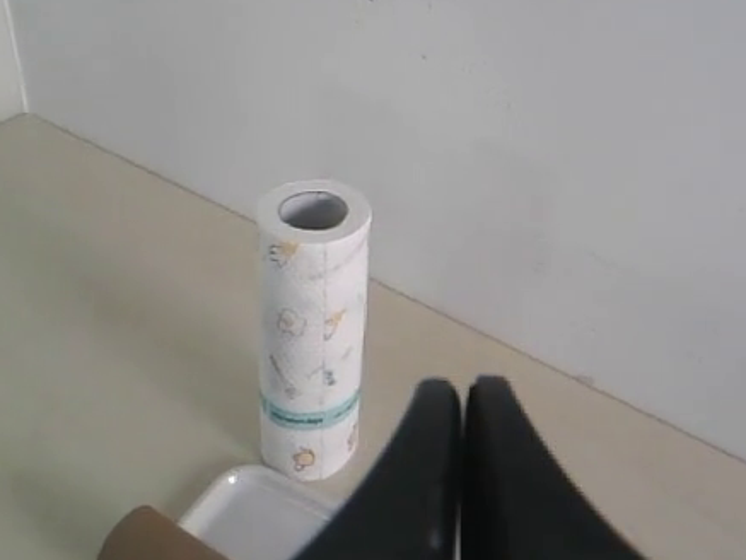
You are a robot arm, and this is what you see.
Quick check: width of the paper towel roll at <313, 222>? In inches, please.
Close to 2.9 in.
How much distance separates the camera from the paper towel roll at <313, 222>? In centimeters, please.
63.3 cm from the camera.
